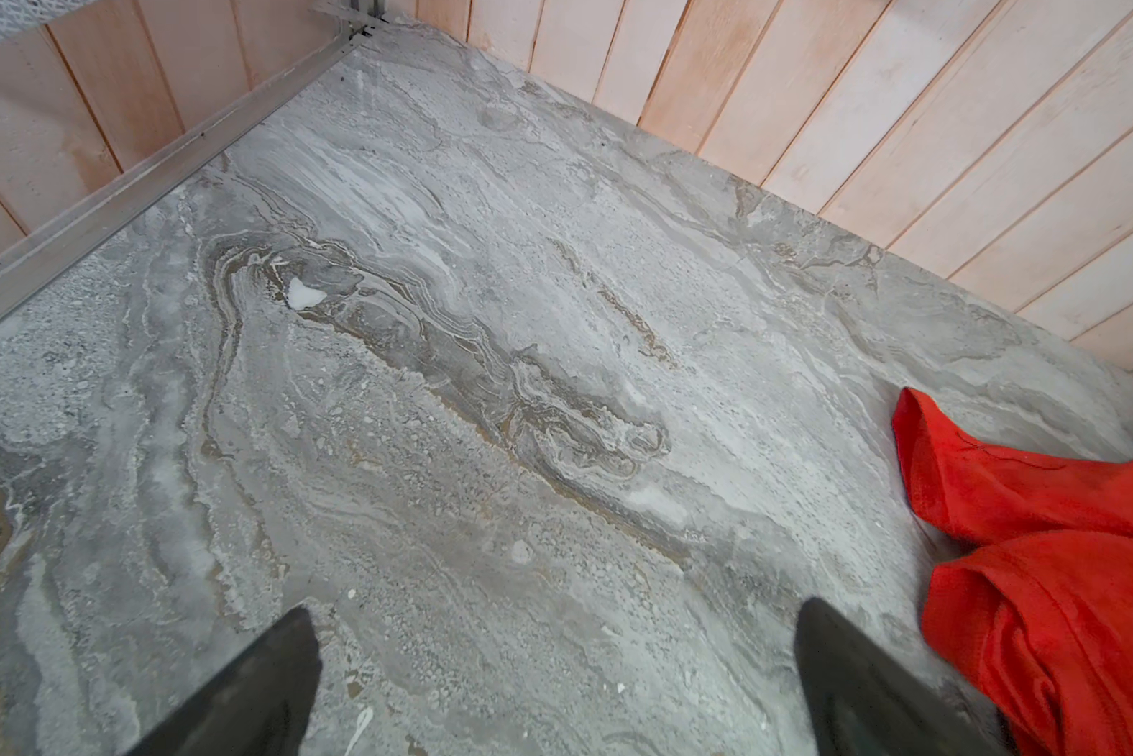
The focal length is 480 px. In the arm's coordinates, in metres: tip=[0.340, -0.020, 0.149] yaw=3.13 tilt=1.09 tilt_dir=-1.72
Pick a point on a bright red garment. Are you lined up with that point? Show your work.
Bright red garment: at (1098, 611)
Spot straight below the gripper: (466, 677)
Error right in the image ≈ 0.306 m
Error up in the image ≈ 0.027 m
Image right, in the arm's axes = (cos(yaw), sin(yaw)) = (cos(3.13), sin(3.13)) = (-1.000, 0.012)
Image up, in the arm's axes = (-sin(yaw), cos(yaw)) = (-0.012, -1.000)
Move = error right × image right + error up × image up = 0.306 × (-1.000, 0.012) + 0.027 × (-0.012, -1.000) = (-0.306, -0.023) m
Target = tip + move = (0.340, -0.020) + (-0.306, -0.023) = (0.034, -0.043) m
Length of the move = √((-0.306)² + (-0.023)²) = 0.307 m
Lined up (within 0.02 m)? 0.307 ≥ 0.02, so no
